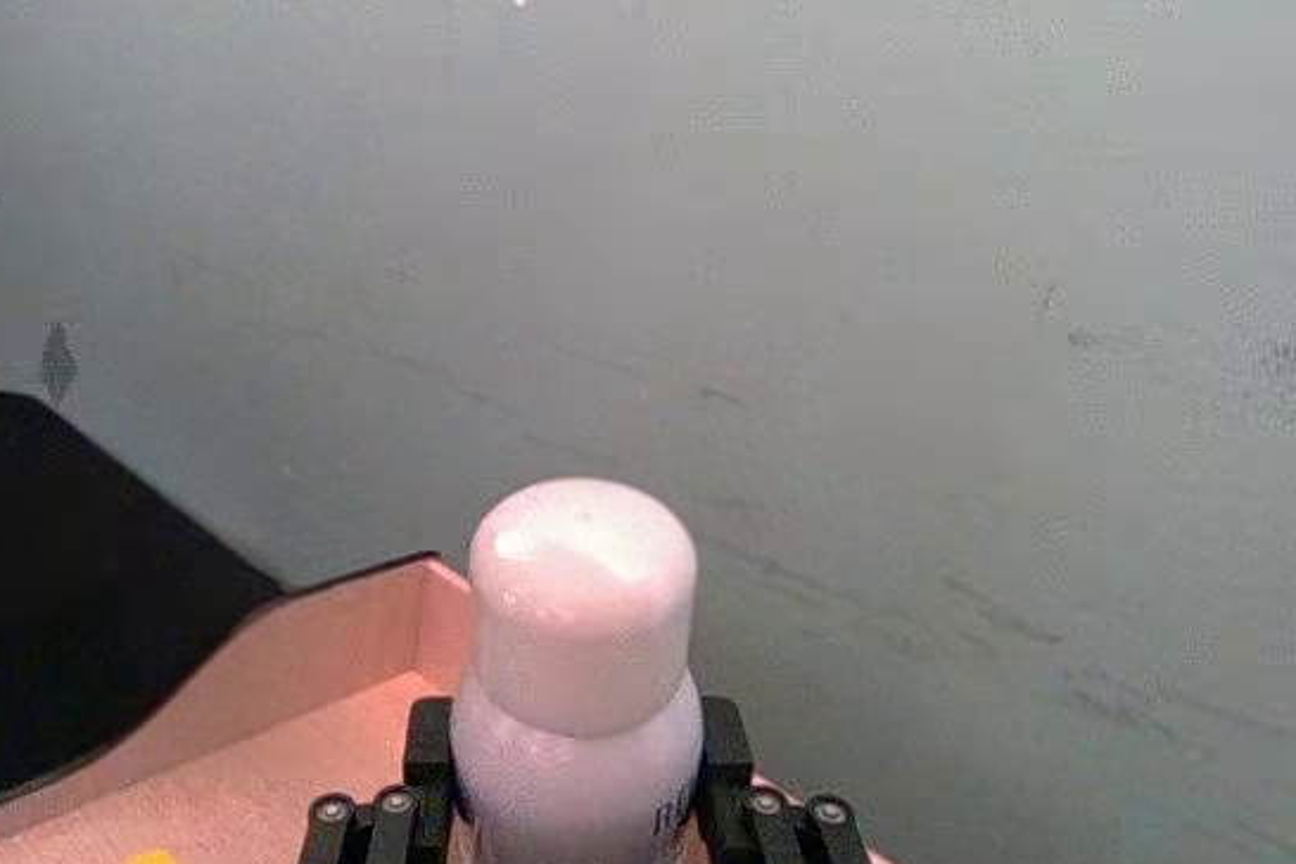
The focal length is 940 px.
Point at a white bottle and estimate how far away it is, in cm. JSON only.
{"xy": [575, 710], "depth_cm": 12.8}
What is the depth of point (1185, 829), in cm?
29.1
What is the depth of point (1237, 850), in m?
0.28
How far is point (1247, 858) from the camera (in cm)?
28.1
